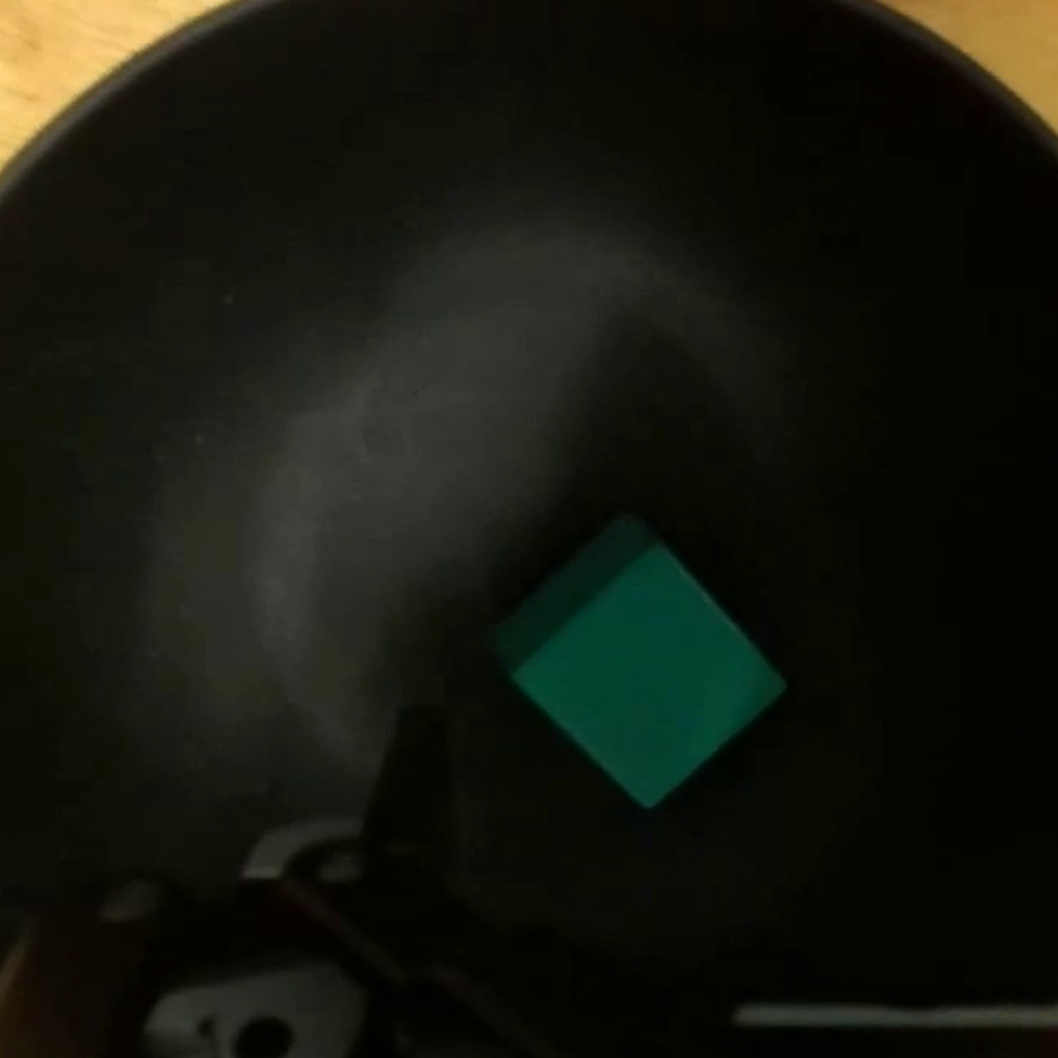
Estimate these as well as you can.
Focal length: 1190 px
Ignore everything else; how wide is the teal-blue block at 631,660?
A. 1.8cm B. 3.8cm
B.
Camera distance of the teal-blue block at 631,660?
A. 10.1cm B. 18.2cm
B.
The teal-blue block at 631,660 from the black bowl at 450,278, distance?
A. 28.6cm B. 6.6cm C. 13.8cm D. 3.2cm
B.
